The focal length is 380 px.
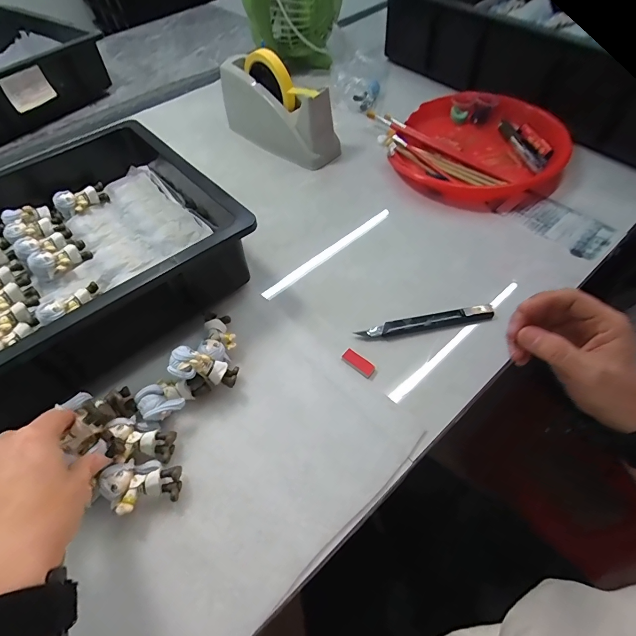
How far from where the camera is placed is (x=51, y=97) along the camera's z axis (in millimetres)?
684

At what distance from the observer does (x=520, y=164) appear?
21.55 inches

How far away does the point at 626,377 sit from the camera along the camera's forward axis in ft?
0.91

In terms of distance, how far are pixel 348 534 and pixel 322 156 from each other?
504 millimetres

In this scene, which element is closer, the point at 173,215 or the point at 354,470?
the point at 354,470

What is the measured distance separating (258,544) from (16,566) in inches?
6.21

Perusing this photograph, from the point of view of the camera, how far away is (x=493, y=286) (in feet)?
1.51

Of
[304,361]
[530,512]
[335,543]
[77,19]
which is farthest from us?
[77,19]

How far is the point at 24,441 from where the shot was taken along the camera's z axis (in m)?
0.22

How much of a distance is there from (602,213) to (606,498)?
1.807ft

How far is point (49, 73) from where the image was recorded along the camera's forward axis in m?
0.67

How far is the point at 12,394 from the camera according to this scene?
0.36m

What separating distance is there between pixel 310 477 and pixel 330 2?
2.573 feet

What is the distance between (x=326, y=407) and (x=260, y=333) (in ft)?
0.38

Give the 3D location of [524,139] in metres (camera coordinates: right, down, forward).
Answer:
(0.313, -0.270, 0.570)

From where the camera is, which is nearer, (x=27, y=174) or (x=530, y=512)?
(x=27, y=174)

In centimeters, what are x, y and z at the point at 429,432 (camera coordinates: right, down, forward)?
(10.1, 10.4, 34.1)

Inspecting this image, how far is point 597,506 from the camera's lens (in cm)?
73.9

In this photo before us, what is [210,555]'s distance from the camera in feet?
0.95

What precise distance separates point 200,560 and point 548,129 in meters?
0.69

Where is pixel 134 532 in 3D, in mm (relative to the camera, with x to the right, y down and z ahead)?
(-148, 173, 302)

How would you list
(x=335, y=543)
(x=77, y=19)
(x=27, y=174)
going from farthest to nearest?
(x=77, y=19), (x=27, y=174), (x=335, y=543)
